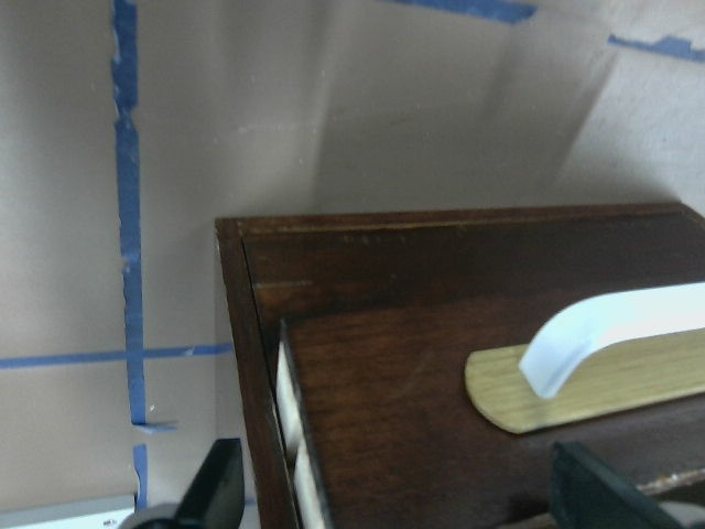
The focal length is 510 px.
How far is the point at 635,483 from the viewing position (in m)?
0.18

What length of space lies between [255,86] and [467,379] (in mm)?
159

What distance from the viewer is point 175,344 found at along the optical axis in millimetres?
334

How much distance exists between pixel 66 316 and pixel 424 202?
22.0cm

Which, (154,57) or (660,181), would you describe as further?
(660,181)

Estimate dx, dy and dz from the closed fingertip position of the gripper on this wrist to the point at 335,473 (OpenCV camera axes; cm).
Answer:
(-1.9, 1.0, 0.5)

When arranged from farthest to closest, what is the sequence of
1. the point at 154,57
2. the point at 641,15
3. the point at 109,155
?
the point at 641,15
the point at 109,155
the point at 154,57

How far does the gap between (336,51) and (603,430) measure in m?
0.20

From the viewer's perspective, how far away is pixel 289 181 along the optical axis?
273 mm

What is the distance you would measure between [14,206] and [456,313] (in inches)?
8.37

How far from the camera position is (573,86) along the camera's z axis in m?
0.28

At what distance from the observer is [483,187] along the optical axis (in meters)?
0.32

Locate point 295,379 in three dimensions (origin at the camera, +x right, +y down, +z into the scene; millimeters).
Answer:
(-23, 43, 187)

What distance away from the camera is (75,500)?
423 mm

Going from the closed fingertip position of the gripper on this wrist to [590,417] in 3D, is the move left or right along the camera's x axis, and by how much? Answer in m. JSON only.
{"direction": "right", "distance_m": 0.082}

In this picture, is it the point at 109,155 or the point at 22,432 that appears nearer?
the point at 109,155

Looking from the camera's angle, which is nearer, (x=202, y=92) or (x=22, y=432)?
(x=202, y=92)

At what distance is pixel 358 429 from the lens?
178 millimetres

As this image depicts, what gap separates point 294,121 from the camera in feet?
0.82

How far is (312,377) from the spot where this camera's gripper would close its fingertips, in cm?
4.4

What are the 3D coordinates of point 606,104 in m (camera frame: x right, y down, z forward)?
(0.147, -0.094, 0.300)

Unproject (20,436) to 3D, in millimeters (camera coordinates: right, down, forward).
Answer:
(-234, 121, 352)

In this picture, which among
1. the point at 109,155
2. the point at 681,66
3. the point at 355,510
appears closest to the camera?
the point at 355,510

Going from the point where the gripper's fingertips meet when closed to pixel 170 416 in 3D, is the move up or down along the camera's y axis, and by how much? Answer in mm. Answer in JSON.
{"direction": "down", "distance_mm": 56}

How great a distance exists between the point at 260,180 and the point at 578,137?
0.19 meters

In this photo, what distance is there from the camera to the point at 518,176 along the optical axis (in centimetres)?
31.9

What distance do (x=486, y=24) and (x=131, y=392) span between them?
0.32 metres
